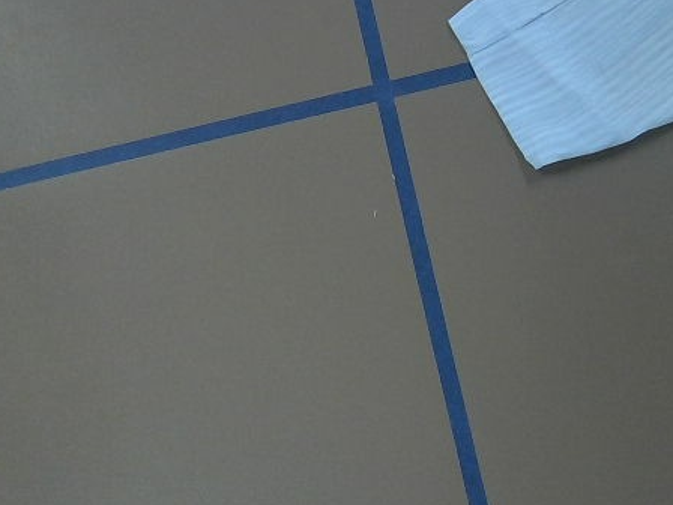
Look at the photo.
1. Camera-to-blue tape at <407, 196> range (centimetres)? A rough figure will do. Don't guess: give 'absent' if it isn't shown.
39 centimetres or so.
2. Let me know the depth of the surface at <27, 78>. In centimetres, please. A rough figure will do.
I'd say 42 centimetres.
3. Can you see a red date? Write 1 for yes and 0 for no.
0
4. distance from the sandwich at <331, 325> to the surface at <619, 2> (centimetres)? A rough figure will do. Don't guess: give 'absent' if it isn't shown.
absent
